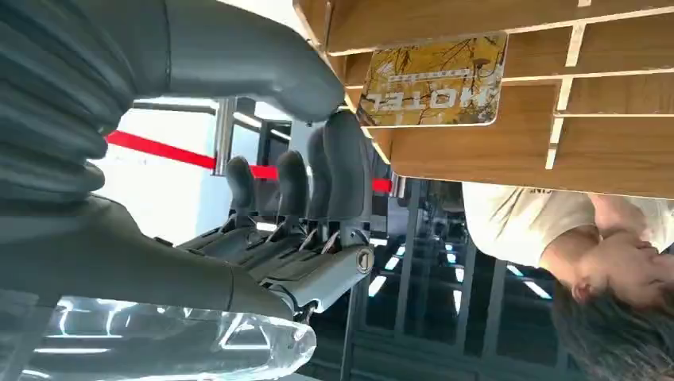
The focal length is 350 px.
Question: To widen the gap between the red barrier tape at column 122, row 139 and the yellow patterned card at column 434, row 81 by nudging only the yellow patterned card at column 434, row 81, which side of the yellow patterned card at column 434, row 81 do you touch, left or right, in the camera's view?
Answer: left

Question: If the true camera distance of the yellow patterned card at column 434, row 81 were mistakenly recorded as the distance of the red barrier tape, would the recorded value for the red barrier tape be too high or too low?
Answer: too low

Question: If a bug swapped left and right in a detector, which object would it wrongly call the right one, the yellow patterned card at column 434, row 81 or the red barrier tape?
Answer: the red barrier tape

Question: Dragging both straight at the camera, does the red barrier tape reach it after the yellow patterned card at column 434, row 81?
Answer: yes

